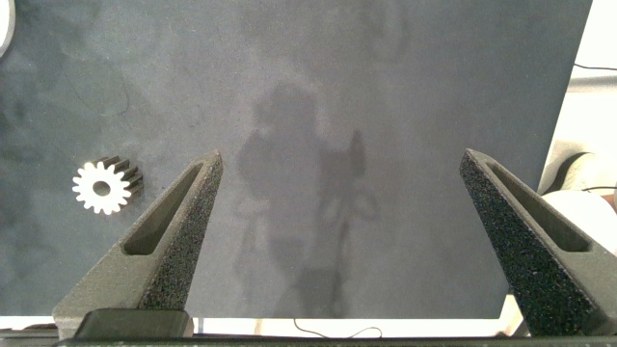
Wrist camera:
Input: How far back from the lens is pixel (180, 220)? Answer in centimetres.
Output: 8.8 cm
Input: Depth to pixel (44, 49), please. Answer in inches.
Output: 11.1 in
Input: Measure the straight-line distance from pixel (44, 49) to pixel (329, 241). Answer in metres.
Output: 0.334 m
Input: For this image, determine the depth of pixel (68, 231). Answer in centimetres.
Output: 32.7 cm
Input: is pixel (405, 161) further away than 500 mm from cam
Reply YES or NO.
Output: NO
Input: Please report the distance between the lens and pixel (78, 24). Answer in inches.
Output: 11.0 in
